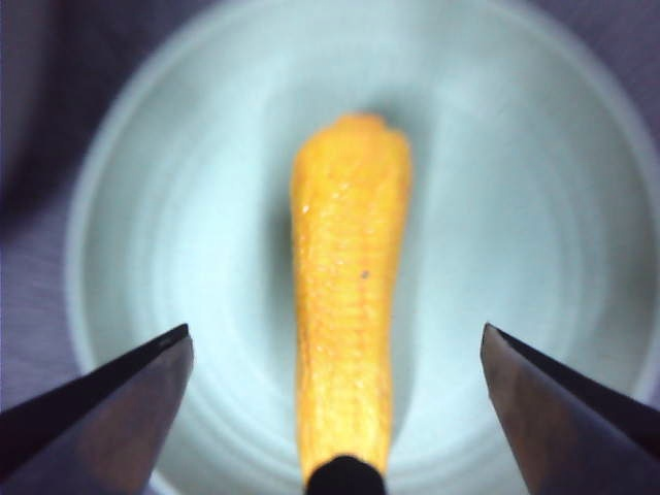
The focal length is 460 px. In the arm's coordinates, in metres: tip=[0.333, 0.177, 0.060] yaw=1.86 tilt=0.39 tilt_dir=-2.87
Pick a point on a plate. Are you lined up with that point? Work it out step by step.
Plate: at (532, 227)
Spot straight below the gripper: (337, 330)
Error right in the image ≈ 0.073 m
Error up in the image ≈ 0.035 m
Image right, in the arm's axes = (cos(yaw), sin(yaw)) = (cos(1.86), sin(1.86)) = (-0.285, 0.958)
Image up, in the arm's axes = (-sin(yaw), cos(yaw)) = (-0.958, -0.285)
Move = error right · image right + error up · image up = 0.073 · (-0.285, 0.958) + 0.035 · (-0.958, -0.285) = (-0.054, 0.060) m
Goal = tip + move = (0.333, 0.177) + (-0.054, 0.060) = (0.279, 0.237) m
Length of the move = √((-0.054)² + 0.060²) = 0.081 m
Lined up (within 0.02 m)? 0.081 ≥ 0.02, so no
